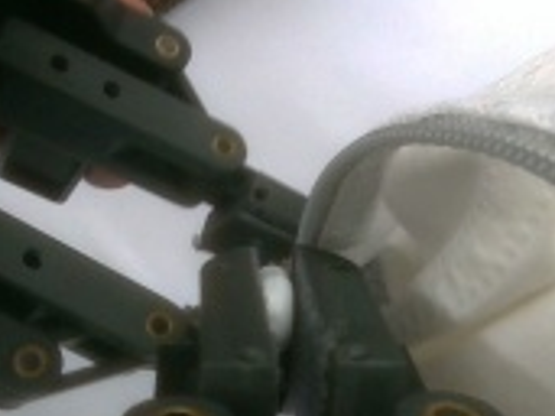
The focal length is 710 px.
Comparing how far point (82, 206) and point (264, 281) are from the camera, the nearer is point (264, 281).
Point (241, 121) is at a depth of 10.1in.
Relative to the camera, point (514, 138) sits at a depth of 3.3in.
The distance from the camera to point (128, 248) is 9.2in.
Seen from the camera, point (326, 274) lies at a depth of 3.7in.
From the lens, point (95, 320) is about 4.3in away.
The distance separating point (241, 121) and point (326, 274) is roughly 6.6in.
